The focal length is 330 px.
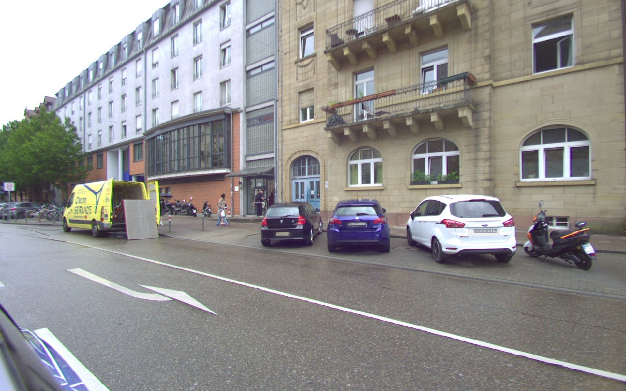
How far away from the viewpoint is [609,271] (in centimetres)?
650

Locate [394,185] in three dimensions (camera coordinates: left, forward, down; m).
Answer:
(-3.83, 14.42, -0.39)

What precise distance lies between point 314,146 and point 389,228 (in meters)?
9.77

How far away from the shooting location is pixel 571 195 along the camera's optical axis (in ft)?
35.5

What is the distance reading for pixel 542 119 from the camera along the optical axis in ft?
37.1

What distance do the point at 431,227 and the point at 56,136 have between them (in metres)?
41.1

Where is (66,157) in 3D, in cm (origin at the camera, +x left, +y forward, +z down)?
(2586, 3472, -381)

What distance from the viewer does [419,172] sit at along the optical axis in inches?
543

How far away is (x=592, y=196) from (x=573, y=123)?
7.92ft

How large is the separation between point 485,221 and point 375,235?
263cm

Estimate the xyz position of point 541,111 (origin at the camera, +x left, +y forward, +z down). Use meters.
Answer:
(-8.16, 11.36, -2.81)

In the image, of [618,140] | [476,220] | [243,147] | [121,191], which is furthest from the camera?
[243,147]

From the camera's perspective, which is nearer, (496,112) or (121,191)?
(496,112)

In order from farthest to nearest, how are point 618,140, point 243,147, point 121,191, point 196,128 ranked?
point 196,128, point 243,147, point 121,191, point 618,140

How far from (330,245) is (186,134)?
19.4m

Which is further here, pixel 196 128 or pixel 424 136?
pixel 196 128

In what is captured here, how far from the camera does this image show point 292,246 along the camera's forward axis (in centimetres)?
1049

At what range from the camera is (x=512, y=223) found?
7086 mm

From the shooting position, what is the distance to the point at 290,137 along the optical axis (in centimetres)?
1908

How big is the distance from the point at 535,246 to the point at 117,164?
42.6 metres

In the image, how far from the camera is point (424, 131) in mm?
13604

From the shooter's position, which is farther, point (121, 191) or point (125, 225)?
point (121, 191)

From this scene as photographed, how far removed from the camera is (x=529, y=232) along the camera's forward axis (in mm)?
7942
